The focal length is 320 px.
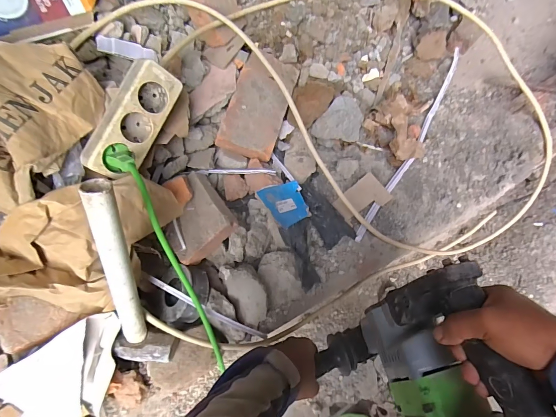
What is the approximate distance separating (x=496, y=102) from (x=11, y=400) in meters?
0.944

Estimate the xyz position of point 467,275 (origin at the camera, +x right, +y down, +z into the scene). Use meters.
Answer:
(0.188, 0.067, 0.305)

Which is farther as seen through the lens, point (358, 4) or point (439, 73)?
point (439, 73)

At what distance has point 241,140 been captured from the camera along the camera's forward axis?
556mm

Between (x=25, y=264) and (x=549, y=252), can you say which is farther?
(x=549, y=252)

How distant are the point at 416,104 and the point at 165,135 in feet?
1.577

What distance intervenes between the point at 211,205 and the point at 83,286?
0.188 metres

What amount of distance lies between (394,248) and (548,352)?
33.6cm

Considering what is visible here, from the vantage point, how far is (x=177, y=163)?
52.0 centimetres

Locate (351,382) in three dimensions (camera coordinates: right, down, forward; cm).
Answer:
(17.3, 40.7, 73.8)

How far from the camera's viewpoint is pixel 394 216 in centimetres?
58.0

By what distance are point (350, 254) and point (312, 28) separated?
1.390 feet

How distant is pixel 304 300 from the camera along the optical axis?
539mm

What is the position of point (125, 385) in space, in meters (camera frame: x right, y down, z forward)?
(-0.222, 0.260, 0.486)

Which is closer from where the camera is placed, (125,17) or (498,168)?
(125,17)

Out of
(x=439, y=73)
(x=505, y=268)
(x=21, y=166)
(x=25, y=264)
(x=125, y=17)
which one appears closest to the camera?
(x=21, y=166)

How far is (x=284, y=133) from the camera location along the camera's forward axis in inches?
23.79

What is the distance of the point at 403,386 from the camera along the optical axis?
14.91 inches

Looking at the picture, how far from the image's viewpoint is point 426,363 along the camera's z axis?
0.360 meters

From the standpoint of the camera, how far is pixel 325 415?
729mm

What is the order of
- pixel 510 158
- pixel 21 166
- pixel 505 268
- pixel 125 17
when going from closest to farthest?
pixel 21 166 < pixel 125 17 < pixel 510 158 < pixel 505 268

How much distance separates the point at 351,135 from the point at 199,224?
33.6cm

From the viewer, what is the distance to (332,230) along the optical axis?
0.554 meters
